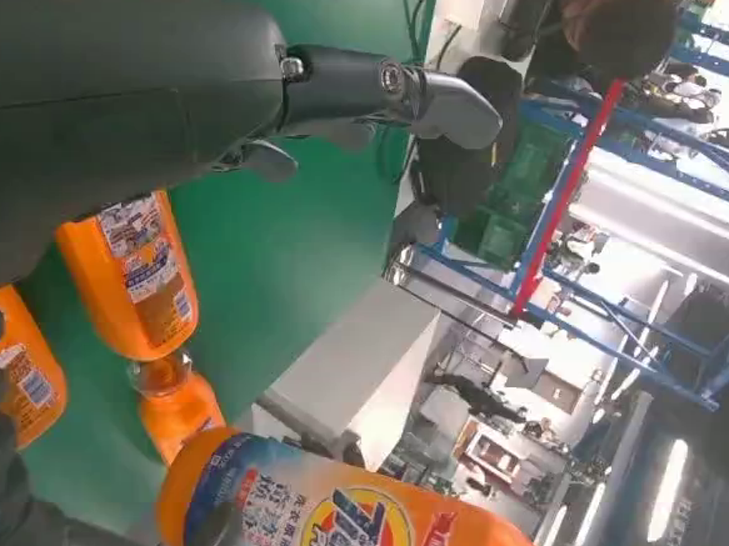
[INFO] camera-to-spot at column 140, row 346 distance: 17.2 inches
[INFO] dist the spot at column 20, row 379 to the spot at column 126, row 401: 8.3 inches
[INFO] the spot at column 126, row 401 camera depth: 22.8 inches
